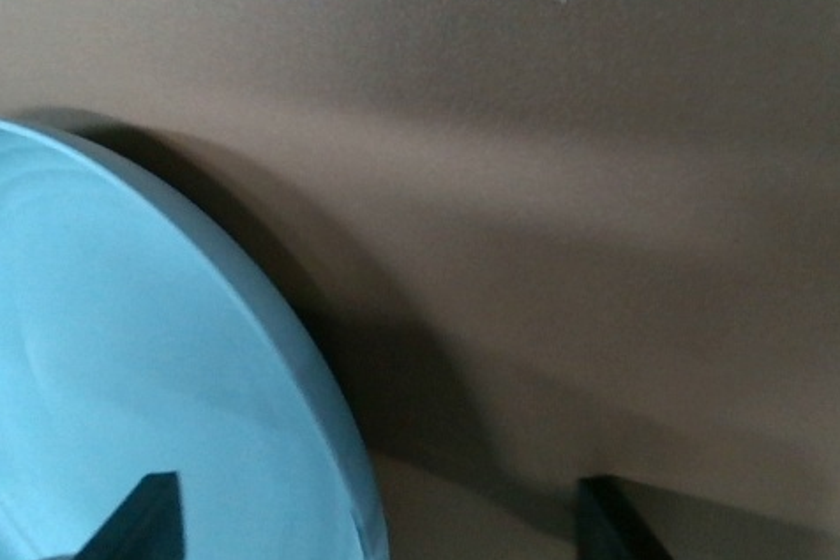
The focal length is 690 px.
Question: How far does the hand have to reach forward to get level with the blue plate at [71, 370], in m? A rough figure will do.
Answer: approx. 0.05m

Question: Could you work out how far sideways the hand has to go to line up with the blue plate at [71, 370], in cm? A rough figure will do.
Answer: left: 10cm

